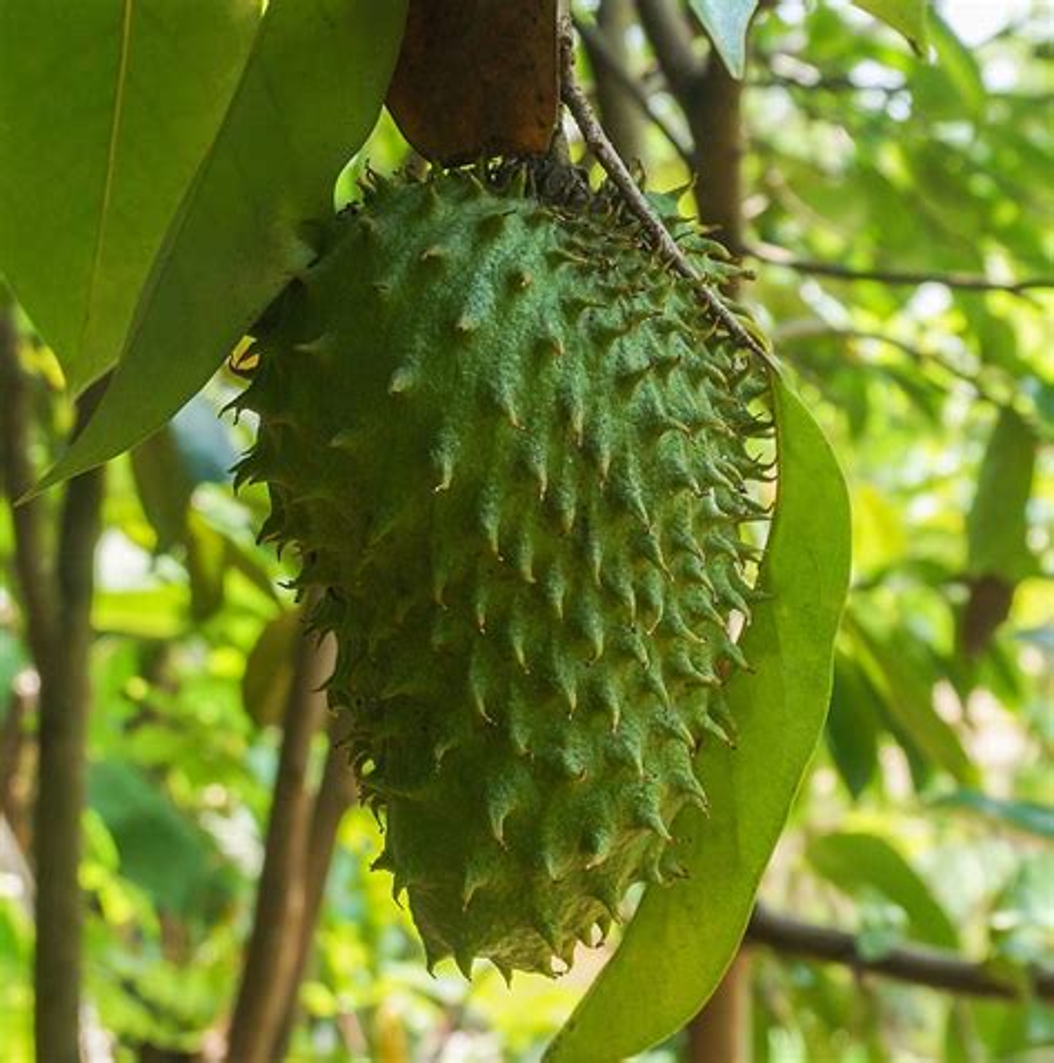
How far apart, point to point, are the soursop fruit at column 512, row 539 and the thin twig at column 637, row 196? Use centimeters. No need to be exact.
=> It's about 10 centimeters.
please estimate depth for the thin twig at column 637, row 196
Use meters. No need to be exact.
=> 0.68 meters or so.
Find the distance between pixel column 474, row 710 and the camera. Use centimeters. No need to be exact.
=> 67 centimeters or so.
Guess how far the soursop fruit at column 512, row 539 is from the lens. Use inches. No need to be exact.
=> Its depth is about 26 inches.
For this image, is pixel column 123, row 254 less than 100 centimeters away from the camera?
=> Yep
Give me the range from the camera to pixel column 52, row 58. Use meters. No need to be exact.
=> I'd estimate 0.68 meters.
